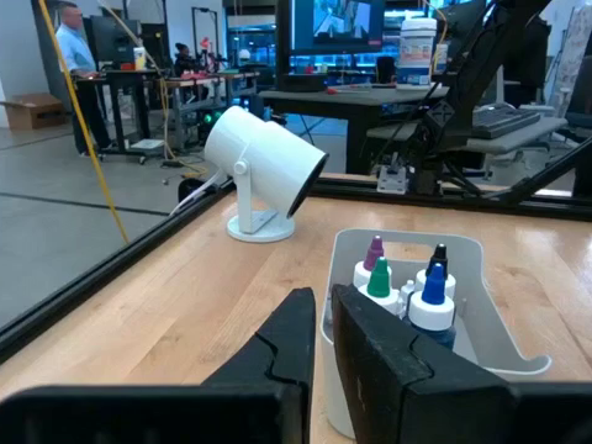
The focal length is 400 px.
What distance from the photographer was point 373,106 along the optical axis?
1100 mm

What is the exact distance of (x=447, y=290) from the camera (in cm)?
28.2

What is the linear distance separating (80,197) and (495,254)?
10.529ft

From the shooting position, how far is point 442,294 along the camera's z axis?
26.2 cm

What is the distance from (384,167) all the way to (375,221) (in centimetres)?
13.1

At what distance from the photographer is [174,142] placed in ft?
13.234

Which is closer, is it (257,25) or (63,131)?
(257,25)

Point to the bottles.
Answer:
(413, 290)

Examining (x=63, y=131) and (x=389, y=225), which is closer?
(x=389, y=225)

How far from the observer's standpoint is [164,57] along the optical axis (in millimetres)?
3851

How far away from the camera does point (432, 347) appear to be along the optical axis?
0.069 meters

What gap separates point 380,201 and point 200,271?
15.48 inches

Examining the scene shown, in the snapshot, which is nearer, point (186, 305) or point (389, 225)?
point (186, 305)

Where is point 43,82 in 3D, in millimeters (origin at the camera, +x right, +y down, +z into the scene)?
(-3367, -1868, 5178)

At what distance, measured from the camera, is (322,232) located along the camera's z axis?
621 millimetres

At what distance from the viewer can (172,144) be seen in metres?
4.004

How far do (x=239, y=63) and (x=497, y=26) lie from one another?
4.454 metres

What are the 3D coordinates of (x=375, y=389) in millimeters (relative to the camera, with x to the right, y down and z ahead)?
(14, 30, 71)
